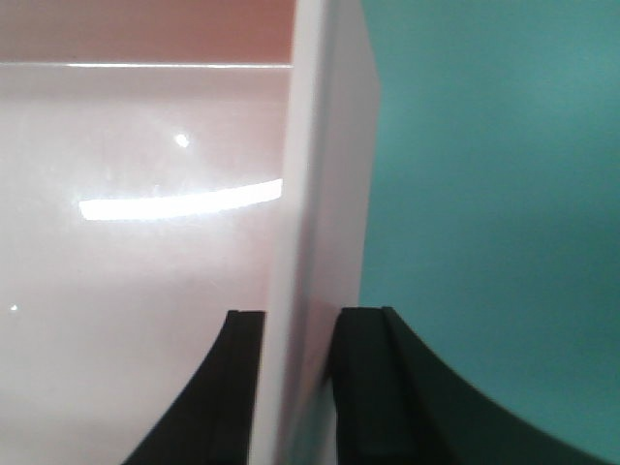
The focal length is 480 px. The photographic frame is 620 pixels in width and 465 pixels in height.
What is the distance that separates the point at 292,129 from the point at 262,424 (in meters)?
0.048

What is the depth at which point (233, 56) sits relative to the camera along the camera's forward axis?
0.203 meters

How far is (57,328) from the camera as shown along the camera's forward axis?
22.1 centimetres

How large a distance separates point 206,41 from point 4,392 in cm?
18.6

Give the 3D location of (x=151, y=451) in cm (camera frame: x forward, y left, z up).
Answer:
(6.6, 2.2, -3.2)

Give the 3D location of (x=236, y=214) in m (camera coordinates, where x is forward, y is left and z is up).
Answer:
(0.207, 0.032, 0.001)

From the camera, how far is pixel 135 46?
0.661ft

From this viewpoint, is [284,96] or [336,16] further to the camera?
[284,96]

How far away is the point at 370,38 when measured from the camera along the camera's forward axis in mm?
555

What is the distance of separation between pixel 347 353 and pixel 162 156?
151 millimetres

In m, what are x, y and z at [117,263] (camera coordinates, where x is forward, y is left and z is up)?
(0.215, 0.086, -0.021)

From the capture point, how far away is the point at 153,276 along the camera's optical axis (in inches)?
8.35

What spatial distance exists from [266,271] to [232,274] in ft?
0.069

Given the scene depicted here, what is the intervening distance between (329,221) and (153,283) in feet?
0.429

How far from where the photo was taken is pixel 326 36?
8.5cm

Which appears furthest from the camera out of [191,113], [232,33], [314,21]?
[191,113]

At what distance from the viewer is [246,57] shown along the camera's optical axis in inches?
7.99

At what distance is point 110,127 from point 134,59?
0.032 metres

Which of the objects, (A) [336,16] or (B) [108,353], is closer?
(A) [336,16]

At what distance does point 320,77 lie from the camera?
84 mm

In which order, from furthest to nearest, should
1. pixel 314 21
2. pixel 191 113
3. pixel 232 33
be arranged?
pixel 191 113 > pixel 232 33 > pixel 314 21

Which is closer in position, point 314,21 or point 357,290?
point 314,21

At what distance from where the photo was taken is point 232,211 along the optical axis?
0.682ft
